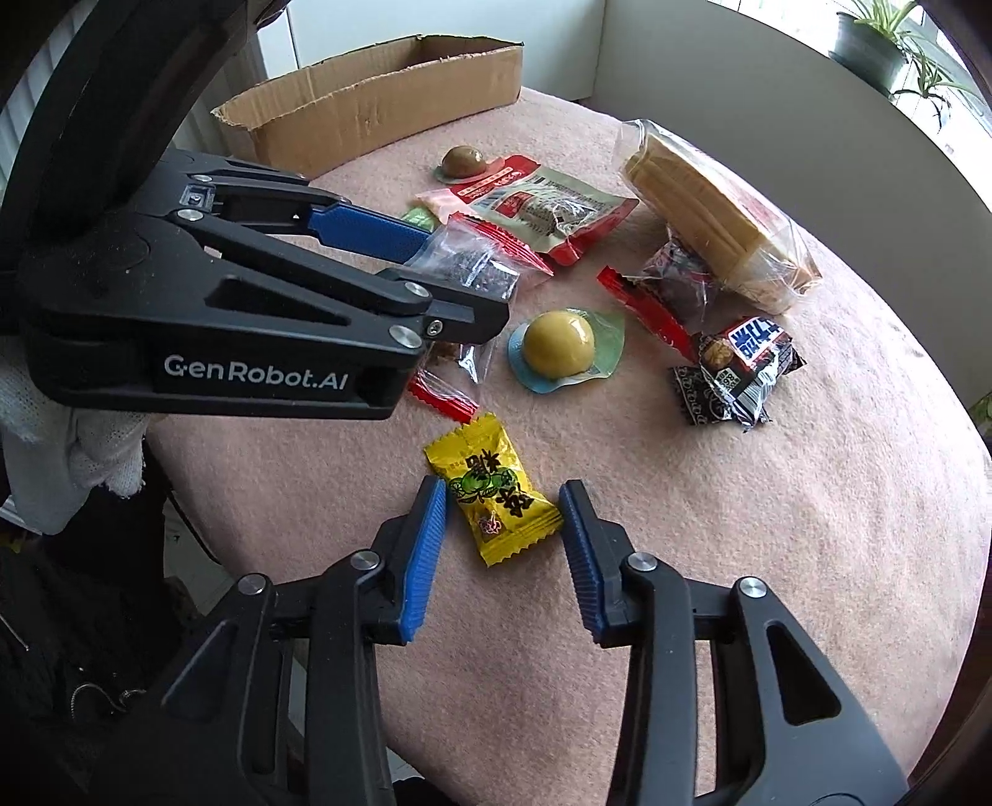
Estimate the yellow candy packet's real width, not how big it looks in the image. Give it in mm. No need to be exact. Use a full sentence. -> A gripper closing on the yellow candy packet needs an opening of about 24 millimetres.
